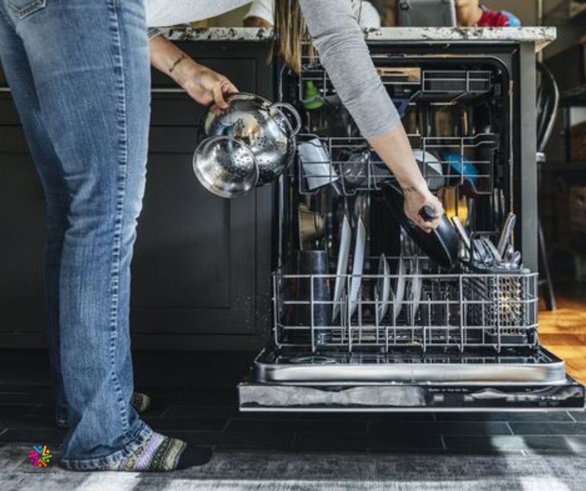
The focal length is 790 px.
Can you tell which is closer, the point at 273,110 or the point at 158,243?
the point at 273,110

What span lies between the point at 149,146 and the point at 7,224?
43 cm

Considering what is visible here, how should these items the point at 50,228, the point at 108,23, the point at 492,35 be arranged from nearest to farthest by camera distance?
1. the point at 108,23
2. the point at 50,228
3. the point at 492,35

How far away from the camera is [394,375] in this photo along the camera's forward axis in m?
1.32

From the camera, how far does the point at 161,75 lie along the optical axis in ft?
6.48

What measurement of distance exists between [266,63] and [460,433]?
0.92 m

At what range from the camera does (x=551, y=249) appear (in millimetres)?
5137

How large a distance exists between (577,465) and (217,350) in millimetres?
989

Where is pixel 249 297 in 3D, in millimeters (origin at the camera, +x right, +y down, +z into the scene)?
(-110, 132, 2016)

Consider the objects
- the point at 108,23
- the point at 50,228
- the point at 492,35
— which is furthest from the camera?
the point at 492,35

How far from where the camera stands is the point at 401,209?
1.62m

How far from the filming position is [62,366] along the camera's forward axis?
4.10ft

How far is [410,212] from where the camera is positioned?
4.49 feet

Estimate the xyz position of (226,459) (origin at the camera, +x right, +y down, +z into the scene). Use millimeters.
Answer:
(-113, 366, 1357)

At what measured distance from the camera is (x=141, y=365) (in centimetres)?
213

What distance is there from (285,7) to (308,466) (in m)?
0.82

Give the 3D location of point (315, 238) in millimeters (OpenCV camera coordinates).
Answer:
(55, -16, 1902)

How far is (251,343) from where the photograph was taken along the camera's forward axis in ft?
6.63

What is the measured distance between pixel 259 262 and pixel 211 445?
644 mm

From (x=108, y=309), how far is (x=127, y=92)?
1.10 feet

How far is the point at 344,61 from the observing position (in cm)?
124

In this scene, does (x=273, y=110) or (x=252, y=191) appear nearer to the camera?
(x=273, y=110)

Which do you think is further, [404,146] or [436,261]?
[436,261]
